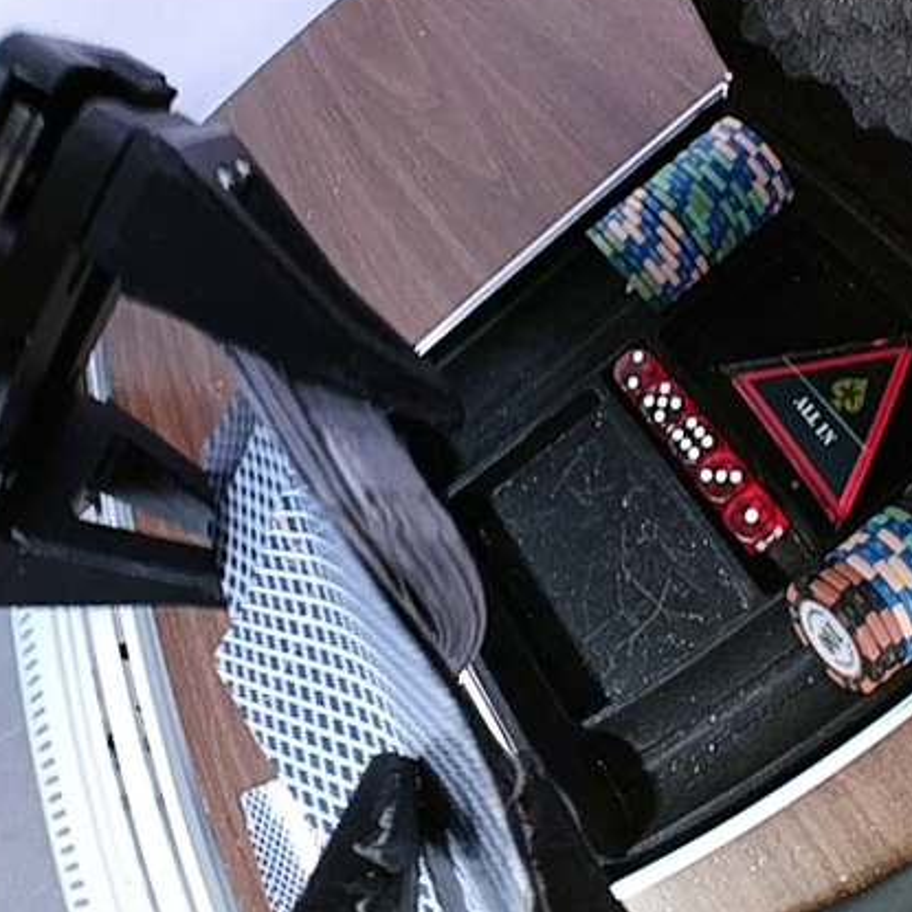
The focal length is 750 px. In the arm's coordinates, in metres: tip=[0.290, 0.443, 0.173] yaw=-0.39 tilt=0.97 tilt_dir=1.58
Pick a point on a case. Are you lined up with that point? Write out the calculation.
Case: pixel (658, 680)
Spot straight below the gripper: (453, 784)
Offset right in the image ≈ -0.005 m (as if seen from straight overhead; perspective puts the point's pixel right of the landing spot)
Offset up in the image ≈ 0.018 m
Image right, in the arm's axes = (cos(yaw), sin(yaw)) = (cos(-0.39), sin(-0.39)) = (0.925, -0.380)
Image up, in the arm's axes = (-sin(yaw), cos(yaw)) = (0.380, 0.925)
Move = offset right * image right + offset up * image up = -0.005 * (0.925, -0.380) + 0.018 * (0.380, 0.925) = (0.002, 0.019) m
Goal = tip + move = (0.290, 0.443) + (0.002, 0.019) = (0.292, 0.462) m
Distance to move = sqrt(0.002^2 + 0.019^2) = 0.019 m
Lined up (within 0.02 m)? 0.019 < 0.02, so yes
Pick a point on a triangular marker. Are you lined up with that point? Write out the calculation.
Triangular marker: pixel (822, 405)
Spot straight below the gripper: (453, 784)
Offset right in the image ≈ 0.059 m
Offset up in the image ≈ 0.099 m
Image right, in the arm's axes = (cos(yaw), sin(yaw)) = (cos(-0.39), sin(-0.39)) = (0.925, -0.380)
Image up, in the arm's axes = (-sin(yaw), cos(yaw)) = (0.380, 0.925)
Move = offset right * image right + offset up * image up = 0.059 * (0.925, -0.380) + 0.099 * (0.380, 0.925) = (0.092, 0.069) m
Goal = tip + move = (0.290, 0.443) + (0.092, 0.069) = (0.382, 0.512) m
Distance to move = sqrt(0.092^2 + 0.069^2) = 0.115 m
Lined up (within 0.02 m)? 0.115 >= 0.02, so no
